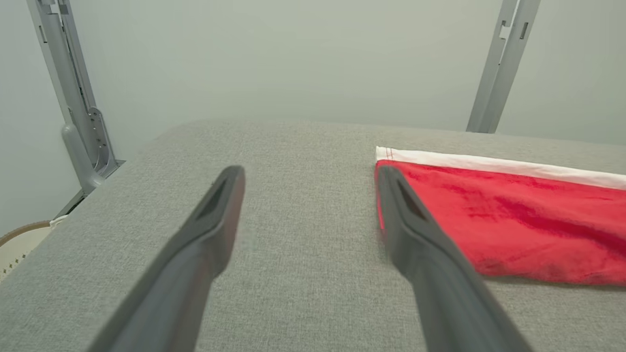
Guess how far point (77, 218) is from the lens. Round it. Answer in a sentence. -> The distance between the lens and point (77, 218) is 0.33 meters.
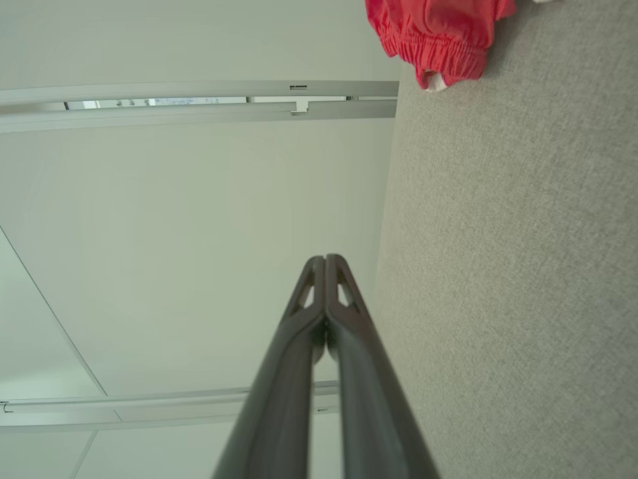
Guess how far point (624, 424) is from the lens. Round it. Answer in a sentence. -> The distance between the lens and point (624, 424) is 0.14 meters.
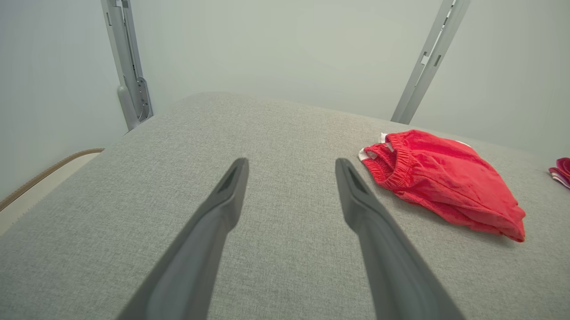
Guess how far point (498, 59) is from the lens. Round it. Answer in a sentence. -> The distance between the lens and point (498, 59) is 0.65 meters.
